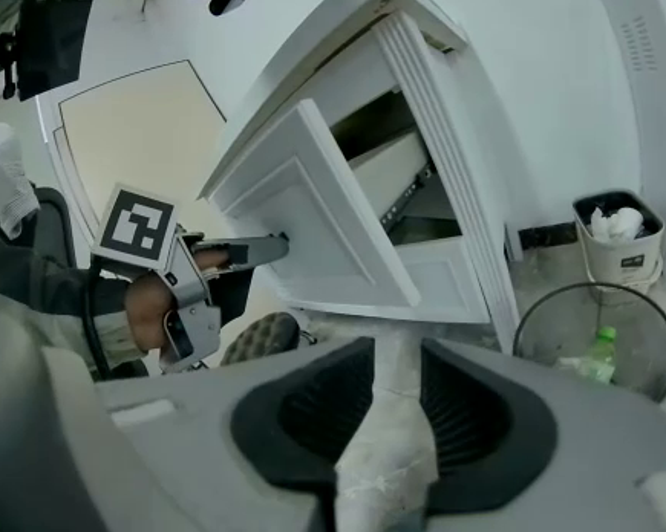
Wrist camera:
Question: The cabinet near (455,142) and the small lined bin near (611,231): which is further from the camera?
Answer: the small lined bin

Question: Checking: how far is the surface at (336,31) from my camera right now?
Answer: 20.8 centimeters

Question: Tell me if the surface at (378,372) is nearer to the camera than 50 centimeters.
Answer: nope

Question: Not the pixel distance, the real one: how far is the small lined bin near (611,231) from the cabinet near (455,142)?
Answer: 53.6 centimeters

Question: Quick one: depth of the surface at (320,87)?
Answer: 32.1 centimeters

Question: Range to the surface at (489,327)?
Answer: 56.6 centimeters

